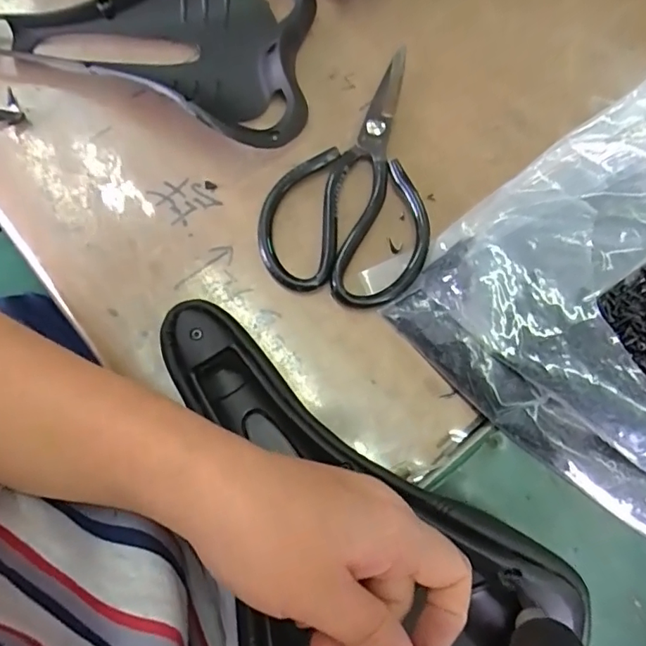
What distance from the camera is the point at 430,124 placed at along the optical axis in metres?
0.345

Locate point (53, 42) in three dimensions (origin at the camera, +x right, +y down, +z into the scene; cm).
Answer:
(-18.8, -19.6, 35.6)

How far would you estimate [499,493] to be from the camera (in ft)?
0.948

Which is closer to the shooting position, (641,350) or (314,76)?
(641,350)

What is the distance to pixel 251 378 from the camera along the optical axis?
0.908 ft

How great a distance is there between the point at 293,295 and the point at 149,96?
0.572 ft

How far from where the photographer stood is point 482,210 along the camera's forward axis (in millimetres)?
304

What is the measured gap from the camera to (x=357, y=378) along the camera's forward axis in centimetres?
30.7

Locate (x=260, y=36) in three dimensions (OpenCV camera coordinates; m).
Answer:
(-0.043, -0.197, 0.352)

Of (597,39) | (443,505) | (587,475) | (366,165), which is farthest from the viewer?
(597,39)

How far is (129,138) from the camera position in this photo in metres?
0.346

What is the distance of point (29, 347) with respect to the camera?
0.221m

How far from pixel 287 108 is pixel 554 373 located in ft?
0.765

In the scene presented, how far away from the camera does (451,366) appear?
0.972ft

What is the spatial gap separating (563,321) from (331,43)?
248 millimetres

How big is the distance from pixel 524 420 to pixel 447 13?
0.293m

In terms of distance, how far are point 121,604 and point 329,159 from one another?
26.7cm

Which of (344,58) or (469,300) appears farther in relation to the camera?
(344,58)

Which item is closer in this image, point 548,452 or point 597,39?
point 548,452

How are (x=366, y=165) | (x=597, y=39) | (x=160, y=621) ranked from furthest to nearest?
(x=597, y=39) > (x=366, y=165) > (x=160, y=621)

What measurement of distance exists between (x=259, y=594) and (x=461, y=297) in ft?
0.617

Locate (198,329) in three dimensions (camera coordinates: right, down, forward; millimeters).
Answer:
(-67, 4, 272)

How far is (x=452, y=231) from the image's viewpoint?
314 mm
